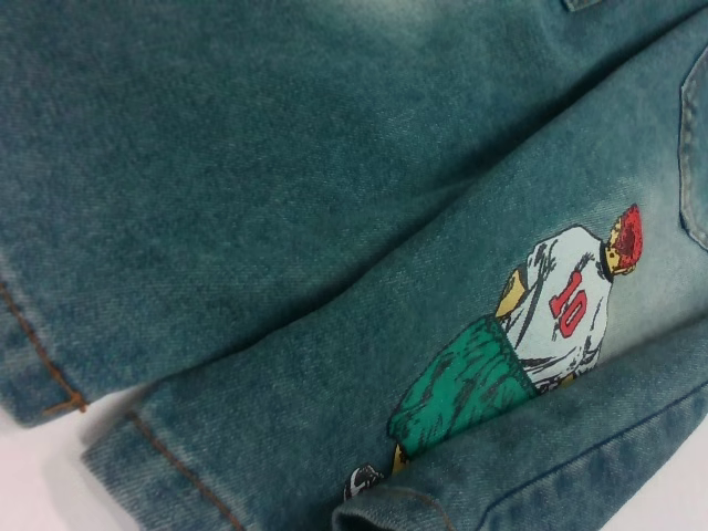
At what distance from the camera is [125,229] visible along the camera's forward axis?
18.5 centimetres

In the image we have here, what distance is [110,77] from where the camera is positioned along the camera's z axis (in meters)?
0.191

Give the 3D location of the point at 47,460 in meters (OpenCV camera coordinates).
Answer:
(-0.074, 0.047, 0.168)

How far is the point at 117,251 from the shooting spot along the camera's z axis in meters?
0.183

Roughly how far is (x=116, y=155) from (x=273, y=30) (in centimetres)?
7.0

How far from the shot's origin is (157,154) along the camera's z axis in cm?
19.4

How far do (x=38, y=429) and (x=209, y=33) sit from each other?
4.91 inches

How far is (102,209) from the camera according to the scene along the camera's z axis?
7.20 inches

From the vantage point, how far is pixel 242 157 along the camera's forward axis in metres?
0.209

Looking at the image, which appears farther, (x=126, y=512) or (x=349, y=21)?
(x=349, y=21)

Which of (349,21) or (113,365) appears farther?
(349,21)

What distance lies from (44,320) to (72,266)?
16 mm

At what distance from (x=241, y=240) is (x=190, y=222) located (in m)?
0.016

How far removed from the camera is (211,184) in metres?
0.201

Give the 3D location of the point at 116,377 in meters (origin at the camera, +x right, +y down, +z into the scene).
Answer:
(-0.059, 0.028, 0.175)

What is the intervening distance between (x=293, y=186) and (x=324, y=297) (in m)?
0.037

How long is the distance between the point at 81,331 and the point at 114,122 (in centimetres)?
5.9

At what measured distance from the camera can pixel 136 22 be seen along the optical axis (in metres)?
0.198

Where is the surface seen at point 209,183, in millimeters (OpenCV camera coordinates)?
(-41, -26, 201)

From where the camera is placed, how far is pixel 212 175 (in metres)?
0.202
